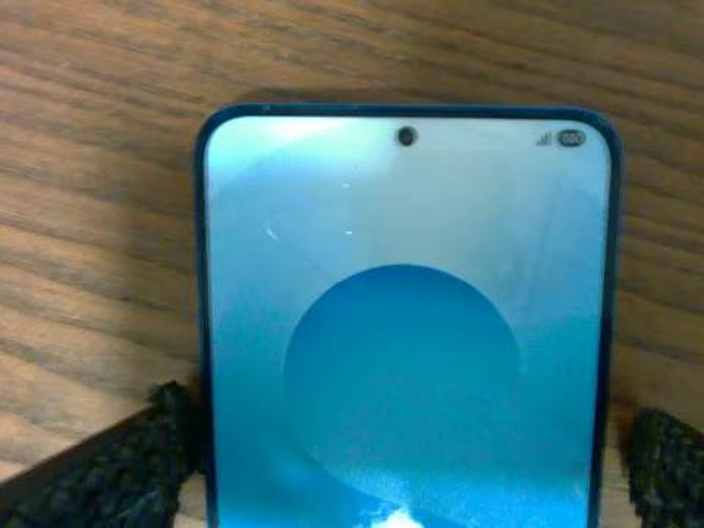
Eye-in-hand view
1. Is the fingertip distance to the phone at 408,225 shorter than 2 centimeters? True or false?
False
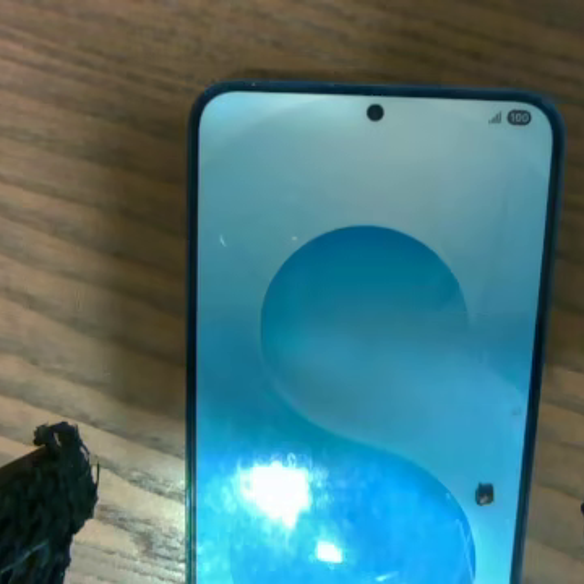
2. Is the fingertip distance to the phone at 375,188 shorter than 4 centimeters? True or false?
False
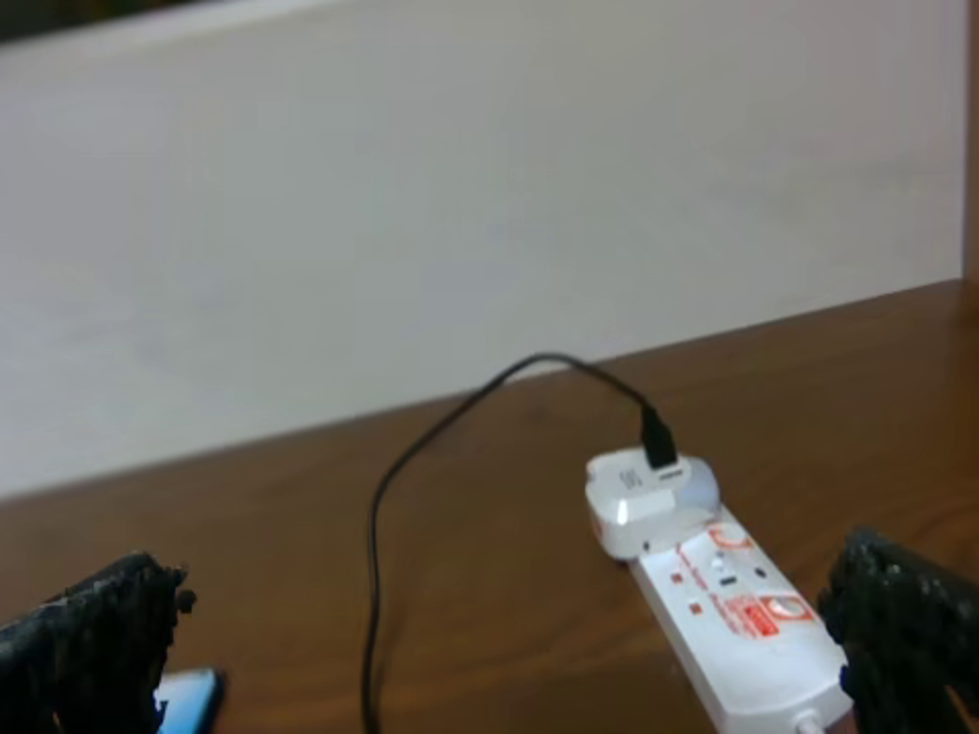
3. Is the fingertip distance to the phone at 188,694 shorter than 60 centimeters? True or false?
True
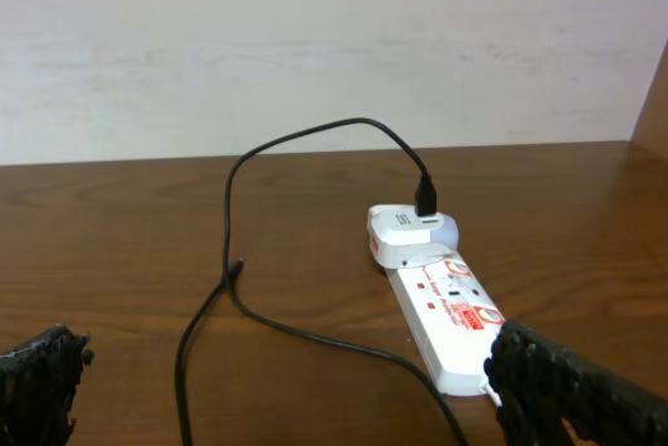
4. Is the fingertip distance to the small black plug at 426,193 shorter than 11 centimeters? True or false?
False
